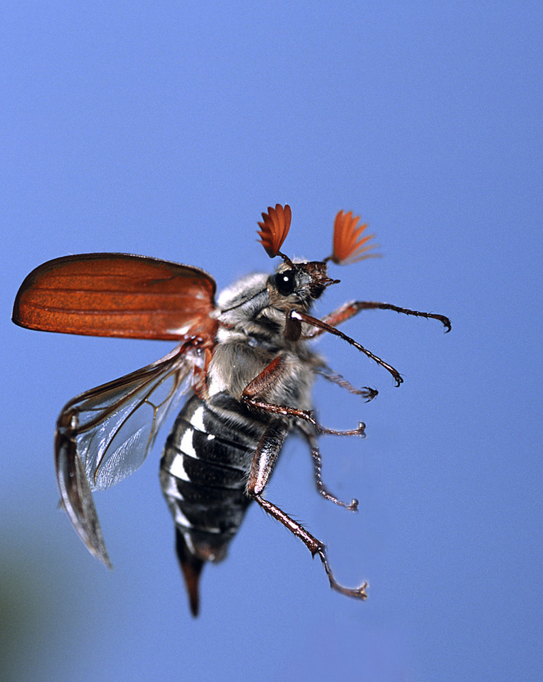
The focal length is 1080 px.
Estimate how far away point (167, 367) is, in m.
0.100
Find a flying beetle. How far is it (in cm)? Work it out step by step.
Location: (217, 374)
Opposite edges: (78, 531), (340, 211)
Span in the image = sqrt((340 - 78)^2 + (531 - 211)^2) = 414 px
Actual span ≈ 3.8 cm
Depth = focal length * actual span / span in the image = 1080 * 3.8 / 414 = 9.9 cm
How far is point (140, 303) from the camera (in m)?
0.098
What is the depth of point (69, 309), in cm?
9.6
